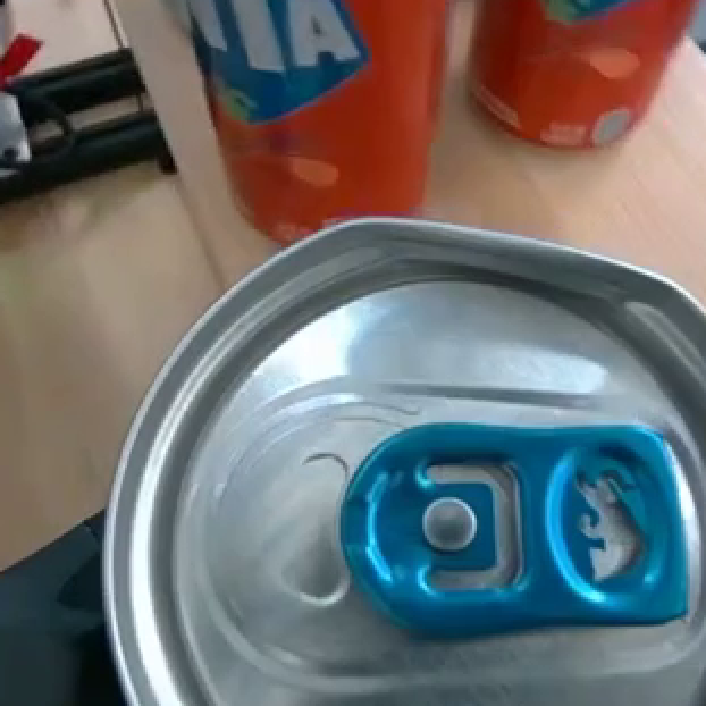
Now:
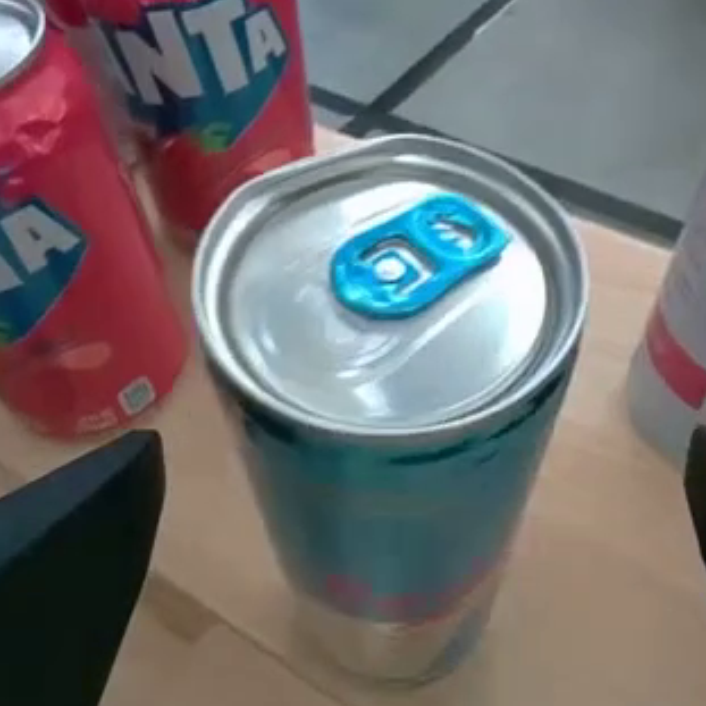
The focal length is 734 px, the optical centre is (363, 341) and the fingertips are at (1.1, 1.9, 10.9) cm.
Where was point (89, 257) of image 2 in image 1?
[361, 76]
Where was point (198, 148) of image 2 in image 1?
[542, 8]
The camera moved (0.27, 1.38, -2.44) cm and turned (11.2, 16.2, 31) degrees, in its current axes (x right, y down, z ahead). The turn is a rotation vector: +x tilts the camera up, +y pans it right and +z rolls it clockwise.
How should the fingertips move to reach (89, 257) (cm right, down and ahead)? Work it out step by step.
In image 1: (361, 76)
Lens distortion: small
Corrected for the turn = (361, 76) rotated by (-11.2, -16.2, -31) degrees = (59, 307)
Shift in y = 307 - 257 = 50 px
Pixels from centre = 307 - 341 = -34 px
Depth = (focal length · move down - pixels from centre · move ahead) / shift = (734 · 1.38 - (-34) · (-2.44)) / 50 = (1012.92 - 82.96) / 50 = 929.96 / 50 = 18.6 cm
Right of the camera = (x - centre x) · depth / focal length = (89 - 363) · 18.6 / 734 = -6.9 cm
Down from the camera = (y - centre y) · depth / focal length = (257 - 341) · 18.6 / 734 = -2.1 cm
Offset = (right, down, depth) - fingertips = (-6.9, -2.1, 18.6) - (1.1, 1.9, 10.9) = (-8.0, -4.0, 7.7) cm
Between the fingers? no
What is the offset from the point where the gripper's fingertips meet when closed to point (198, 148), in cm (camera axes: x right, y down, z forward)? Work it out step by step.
In image 1: (542, 8)
Lens distortion: small, but the parallax is too slight for a reliable depth
Depth by eye ≈ 23.8 cm
Right of the camera = (x - centre x) · depth / focal length = (198 - 363) · 23.8 / 734 = -5.4 cm
Down from the camera = (y - centre y) · depth / focal length = (148 - 341) · 23.8 / 734 = -6.3 cm
Offset = (right, down, depth) - fingertips = (-5.4, -6.3, 23.8) - (1.1, 1.9, 10.9) = (-6.5, -8.2, 12.9) cm
Between the fingers? no
